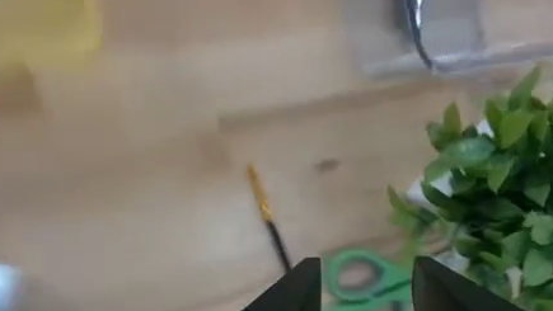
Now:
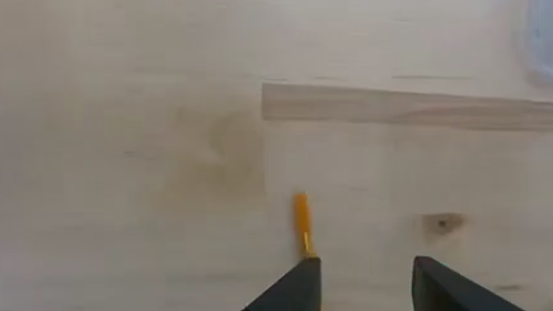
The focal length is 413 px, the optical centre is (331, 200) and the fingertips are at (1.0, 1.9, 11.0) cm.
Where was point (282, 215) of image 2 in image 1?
[239, 176]
